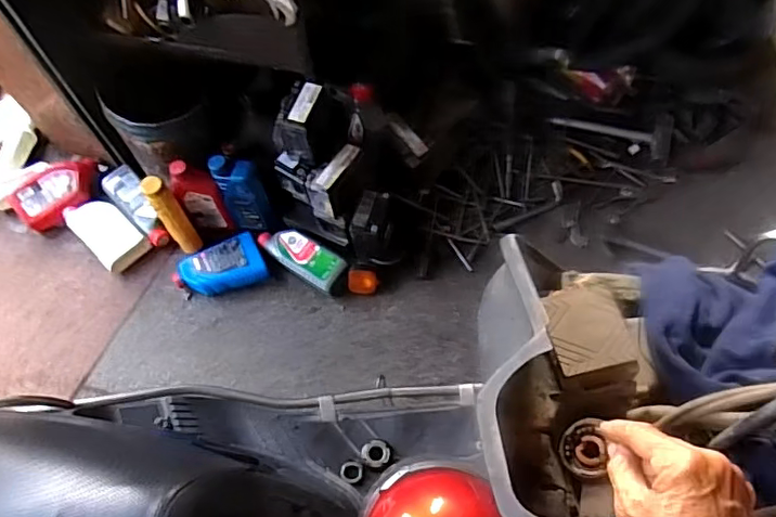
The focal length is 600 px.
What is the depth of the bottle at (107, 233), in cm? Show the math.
Endpoints: (68, 208), (126, 271)
Actual span ≈ 21.0 cm
Span in pixels = √((126 - 68)² + (271 - 208)²) = 86 px
Distance from the camera = focal length × actual span / span in pixels = 600 × 21.0 / 86 = 146.5 cm
